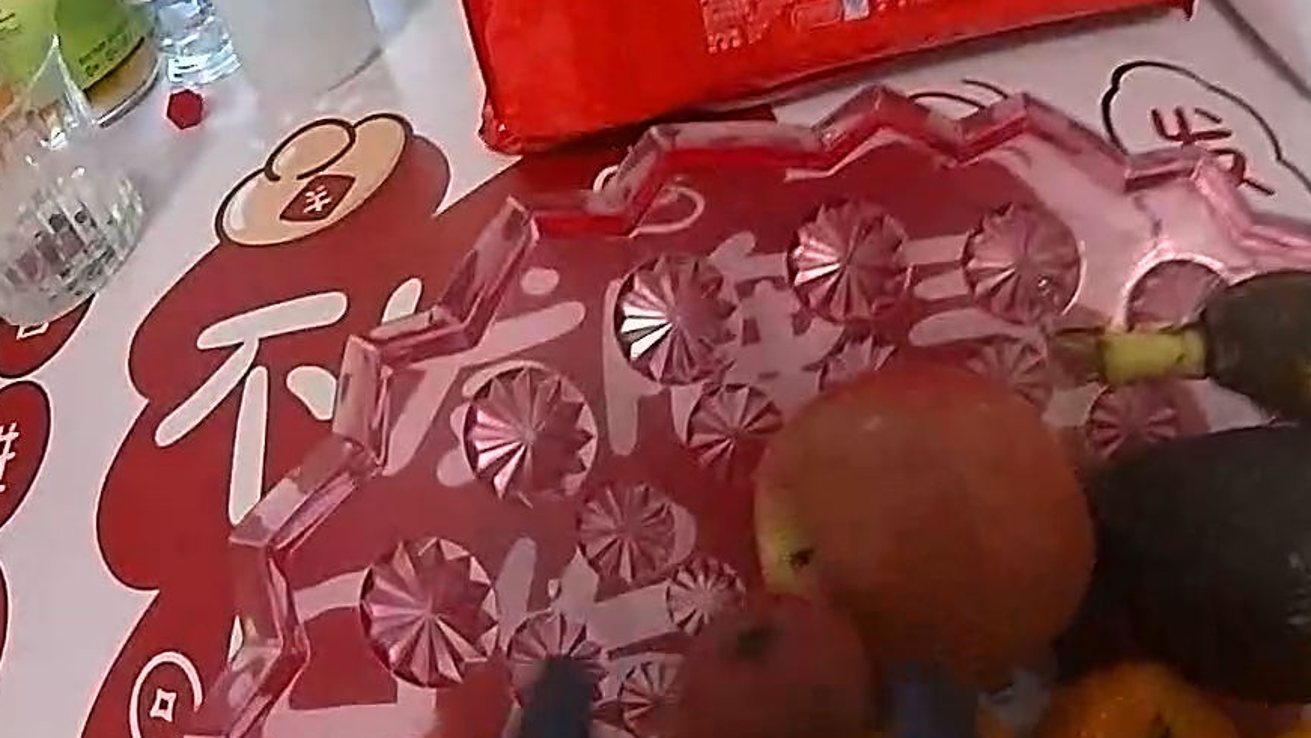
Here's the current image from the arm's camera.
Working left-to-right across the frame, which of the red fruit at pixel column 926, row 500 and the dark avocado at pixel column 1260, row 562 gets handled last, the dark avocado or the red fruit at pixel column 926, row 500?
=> the dark avocado
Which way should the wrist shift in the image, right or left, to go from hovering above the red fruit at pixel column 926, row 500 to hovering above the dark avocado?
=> right
